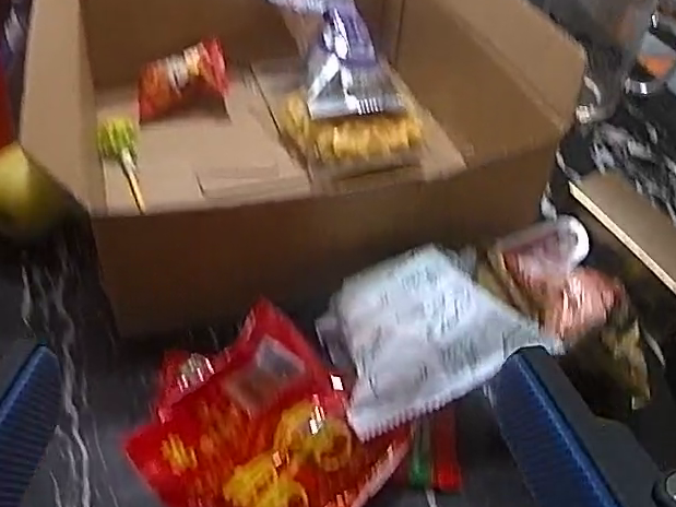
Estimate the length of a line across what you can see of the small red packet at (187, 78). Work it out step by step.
Physical size ≈ 6.4 cm
Edge pixels: (138, 90), (227, 69)
Apparent size = √((227 − 138)² + (90 − 69)²) = 91 px
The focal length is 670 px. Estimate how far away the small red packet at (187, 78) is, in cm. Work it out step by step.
Distance from the camera = focal length × physical size ÷ apparent size = 670 × 6.4 ÷ 91 = 47.1 cm
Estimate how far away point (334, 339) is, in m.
0.310
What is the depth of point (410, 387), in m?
0.247
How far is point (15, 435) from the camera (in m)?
0.094
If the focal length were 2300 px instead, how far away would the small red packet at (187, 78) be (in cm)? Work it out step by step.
Distance from the camera = focal length × physical size ÷ apparent size = 2300 × 6.4 ÷ 91 = 161.8 cm
